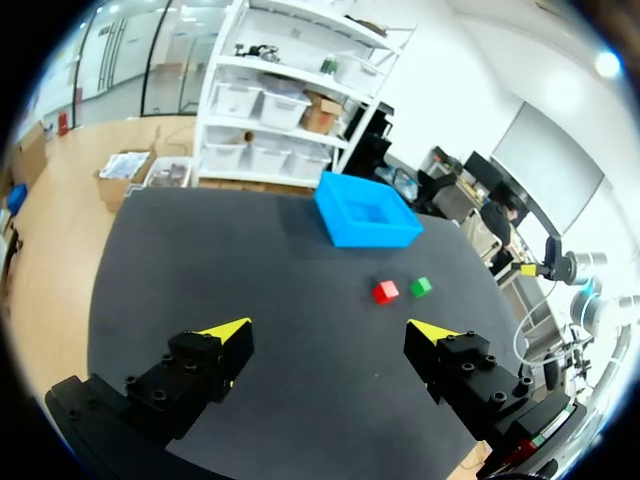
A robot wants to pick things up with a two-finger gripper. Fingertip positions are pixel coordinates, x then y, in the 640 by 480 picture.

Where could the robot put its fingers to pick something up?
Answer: [[410, 278], [423, 302]]

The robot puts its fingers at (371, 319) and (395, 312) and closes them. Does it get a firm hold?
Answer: No

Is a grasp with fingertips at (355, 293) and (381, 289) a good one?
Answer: No

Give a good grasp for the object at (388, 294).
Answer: [[372, 277], [390, 314]]

